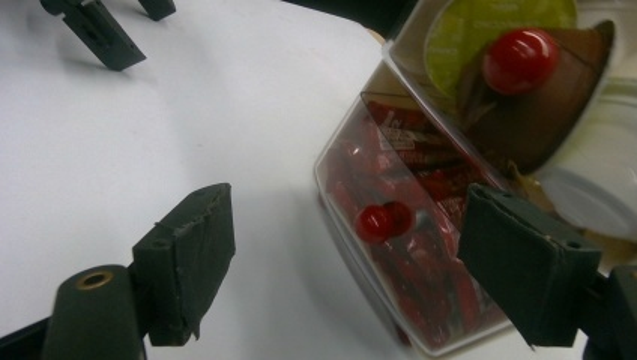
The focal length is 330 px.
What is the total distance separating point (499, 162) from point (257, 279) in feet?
0.396

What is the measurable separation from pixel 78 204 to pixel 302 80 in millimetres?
226

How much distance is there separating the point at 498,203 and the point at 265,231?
0.426ft

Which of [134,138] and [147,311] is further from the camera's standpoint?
[134,138]

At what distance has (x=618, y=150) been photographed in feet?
0.299

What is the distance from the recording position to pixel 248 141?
0.751 feet

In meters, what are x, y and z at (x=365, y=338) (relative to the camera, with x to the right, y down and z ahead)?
(0.025, 0.082, 0.169)

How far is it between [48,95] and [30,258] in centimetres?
10.1

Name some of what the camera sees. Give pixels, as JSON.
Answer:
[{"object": "clear drawer", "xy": [406, 225]}]

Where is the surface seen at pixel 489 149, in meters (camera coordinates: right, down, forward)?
(0.060, -0.011, 0.114)

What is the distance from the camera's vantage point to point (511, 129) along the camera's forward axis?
105 millimetres

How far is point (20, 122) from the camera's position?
163 millimetres

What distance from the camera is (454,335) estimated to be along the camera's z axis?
0.465ft

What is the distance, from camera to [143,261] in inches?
2.47

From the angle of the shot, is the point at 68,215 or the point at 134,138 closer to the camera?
the point at 68,215

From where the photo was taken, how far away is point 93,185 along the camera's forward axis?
0.159 metres

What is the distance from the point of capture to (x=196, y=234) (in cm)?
7.3
